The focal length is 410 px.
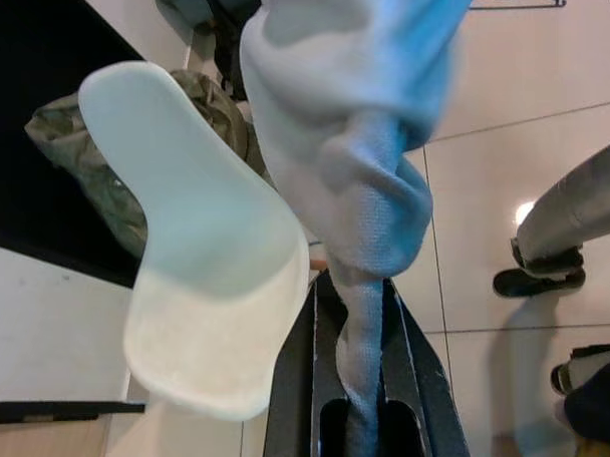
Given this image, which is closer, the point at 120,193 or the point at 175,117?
the point at 175,117

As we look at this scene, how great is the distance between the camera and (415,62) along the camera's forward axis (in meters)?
0.083

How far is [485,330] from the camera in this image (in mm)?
934

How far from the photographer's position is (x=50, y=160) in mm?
1104

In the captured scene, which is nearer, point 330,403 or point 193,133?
point 330,403

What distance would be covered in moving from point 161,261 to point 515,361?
0.813 meters

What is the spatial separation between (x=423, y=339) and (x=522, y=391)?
3.135 ft

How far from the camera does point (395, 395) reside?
66mm

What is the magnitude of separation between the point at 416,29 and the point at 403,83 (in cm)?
1.3

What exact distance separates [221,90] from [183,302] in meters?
0.686

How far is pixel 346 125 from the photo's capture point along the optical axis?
7.9cm

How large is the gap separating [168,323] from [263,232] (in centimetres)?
28.5

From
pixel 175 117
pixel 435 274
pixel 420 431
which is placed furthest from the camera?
pixel 435 274

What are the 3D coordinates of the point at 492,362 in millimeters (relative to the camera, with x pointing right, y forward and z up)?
(420, 904, -301)

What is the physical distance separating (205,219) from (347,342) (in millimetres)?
818

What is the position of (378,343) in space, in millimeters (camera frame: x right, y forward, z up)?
(13, 72, -20)

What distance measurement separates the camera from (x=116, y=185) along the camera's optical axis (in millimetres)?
1094

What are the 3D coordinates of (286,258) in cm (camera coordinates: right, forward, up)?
(-3.5, 77.5, -5.6)

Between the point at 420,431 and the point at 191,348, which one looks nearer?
the point at 420,431

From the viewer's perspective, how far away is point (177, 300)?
2.873ft

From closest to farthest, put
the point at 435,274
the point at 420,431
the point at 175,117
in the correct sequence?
the point at 420,431, the point at 175,117, the point at 435,274

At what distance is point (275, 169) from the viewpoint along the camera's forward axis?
11.2 centimetres

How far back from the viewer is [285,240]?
0.784 metres
